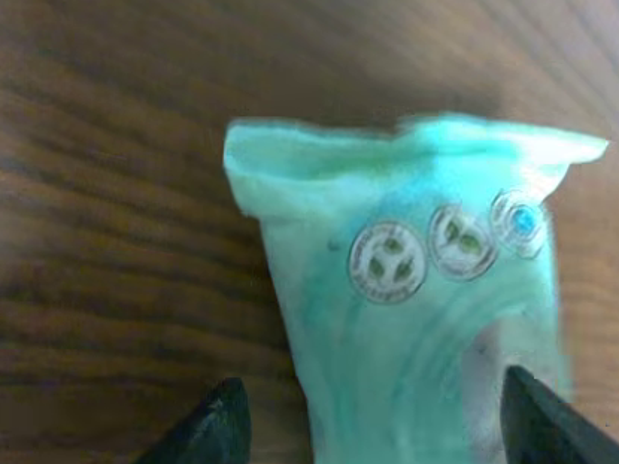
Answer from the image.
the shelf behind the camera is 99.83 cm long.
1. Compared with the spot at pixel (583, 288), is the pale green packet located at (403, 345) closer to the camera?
yes
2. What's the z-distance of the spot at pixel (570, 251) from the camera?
It's roughly 6.9 inches from the lens.
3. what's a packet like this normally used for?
it's normally used to hold and protect a small product until it's opened.
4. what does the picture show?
a pale green packet with round leaf symbols lies on a dark brown wood-grain surface, with the dark tips of a gripper at the bottom edge.
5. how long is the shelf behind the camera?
99.83 cm
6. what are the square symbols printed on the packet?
the symbols are actually round, and two of them show green leaves.
